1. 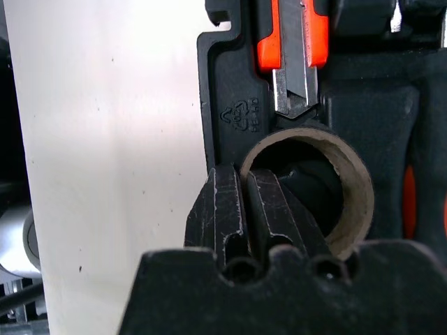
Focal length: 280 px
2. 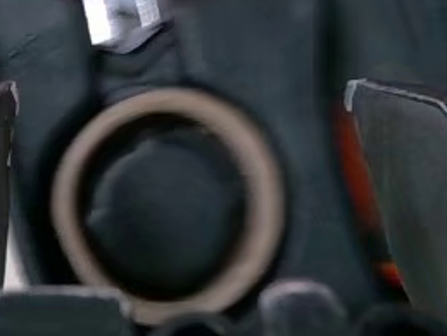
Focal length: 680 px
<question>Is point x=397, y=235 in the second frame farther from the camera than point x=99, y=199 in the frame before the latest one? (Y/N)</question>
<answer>N</answer>
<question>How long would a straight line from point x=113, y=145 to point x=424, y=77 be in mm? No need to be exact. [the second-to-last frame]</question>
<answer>130 mm</answer>
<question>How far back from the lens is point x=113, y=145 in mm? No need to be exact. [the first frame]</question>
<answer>130 mm</answer>
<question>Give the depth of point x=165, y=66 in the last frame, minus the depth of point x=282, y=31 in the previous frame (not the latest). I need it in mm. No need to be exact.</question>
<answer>42 mm</answer>
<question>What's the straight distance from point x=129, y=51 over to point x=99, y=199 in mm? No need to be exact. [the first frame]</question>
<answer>73 mm</answer>
